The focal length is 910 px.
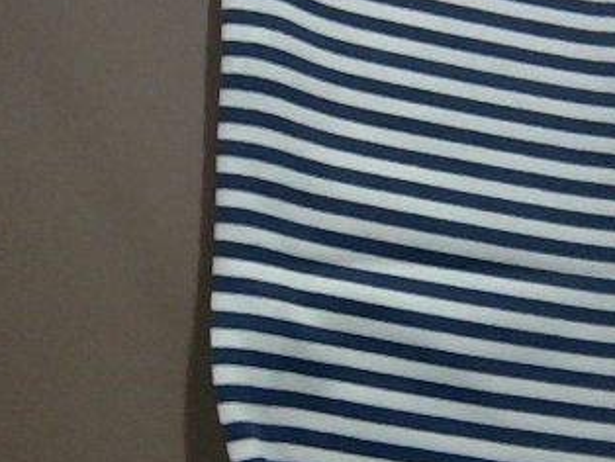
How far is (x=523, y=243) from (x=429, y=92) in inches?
1.76

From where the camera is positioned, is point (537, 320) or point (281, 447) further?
point (537, 320)

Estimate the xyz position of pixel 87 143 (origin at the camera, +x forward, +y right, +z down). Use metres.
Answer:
(0.220, -0.054, -0.021)

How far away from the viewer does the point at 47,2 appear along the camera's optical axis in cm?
22.2

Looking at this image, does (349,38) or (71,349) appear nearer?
(71,349)

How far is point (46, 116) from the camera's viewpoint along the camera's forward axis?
21.9 cm

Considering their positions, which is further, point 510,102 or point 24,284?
point 510,102

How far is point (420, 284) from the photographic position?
226 mm

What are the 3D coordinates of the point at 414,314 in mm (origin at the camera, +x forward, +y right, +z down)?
(224, 25, 20)

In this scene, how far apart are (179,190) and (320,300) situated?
0.142 feet

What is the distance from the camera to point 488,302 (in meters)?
0.23

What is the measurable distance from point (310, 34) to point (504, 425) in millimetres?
107

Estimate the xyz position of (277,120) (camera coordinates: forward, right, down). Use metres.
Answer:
(0.225, -0.008, -0.028)

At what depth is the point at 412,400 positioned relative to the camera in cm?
22.0

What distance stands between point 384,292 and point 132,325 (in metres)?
0.06

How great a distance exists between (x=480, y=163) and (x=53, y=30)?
0.11m

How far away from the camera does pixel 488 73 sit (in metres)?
0.24

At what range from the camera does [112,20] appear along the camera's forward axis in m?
0.23

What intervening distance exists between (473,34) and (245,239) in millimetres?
84

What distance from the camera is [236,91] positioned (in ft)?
0.73

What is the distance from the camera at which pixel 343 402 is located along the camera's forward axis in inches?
8.48
